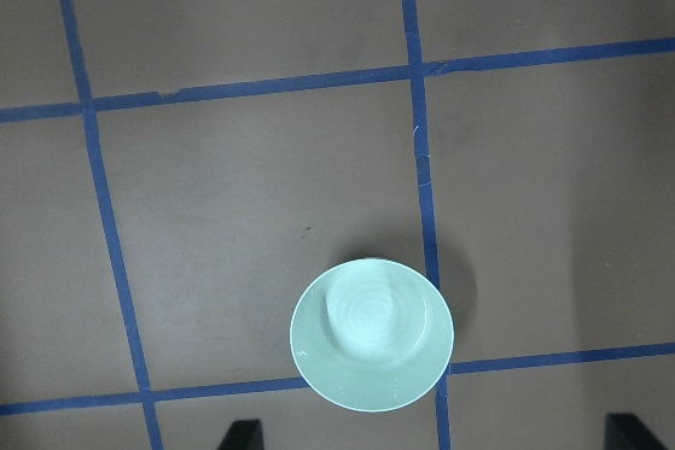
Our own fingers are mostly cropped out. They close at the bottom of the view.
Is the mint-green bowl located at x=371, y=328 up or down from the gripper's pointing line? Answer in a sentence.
It's down in the gripper's frame.
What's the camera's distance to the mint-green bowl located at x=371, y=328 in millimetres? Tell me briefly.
Approximately 453 millimeters.
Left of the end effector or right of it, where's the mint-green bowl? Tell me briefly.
Left, that's it.
